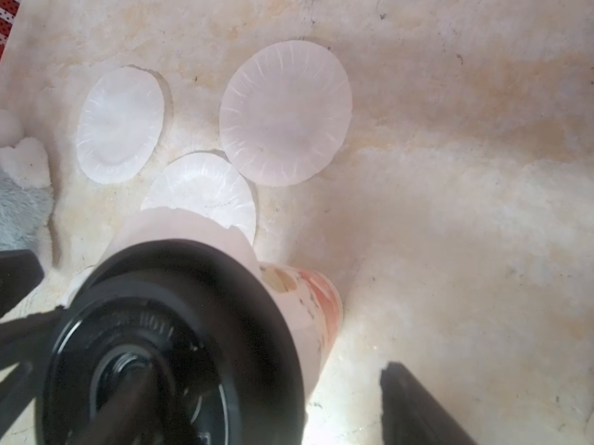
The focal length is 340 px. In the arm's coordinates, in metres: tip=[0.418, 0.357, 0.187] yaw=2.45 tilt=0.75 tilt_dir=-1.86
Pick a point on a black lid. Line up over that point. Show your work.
Black lid: pixel (263, 380)
Where the gripper would land: (268, 397)
Error right in the picture ≈ 0.001 m
Error up in the picture ≈ 0.006 m
Picture right, in the arm's axes = (cos(yaw), sin(yaw)) = (cos(2.45), sin(2.45)) = (-0.770, 0.638)
Picture up, in the arm's axes = (-sin(yaw), cos(yaw)) = (-0.638, -0.770)
Move = error right × picture right + error up × picture up = 0.001 × (-0.770, 0.638) + 0.006 × (-0.638, -0.770) = (-0.005, -0.004) m
Goal = tip + move = (0.418, 0.357) + (-0.005, -0.004) = (0.413, 0.353) m
Distance to move = √((-0.005)² + (-0.004)²) = 0.006 m
Lined up before moving (within 0.02 m)? 0.006 < 0.02, so yes
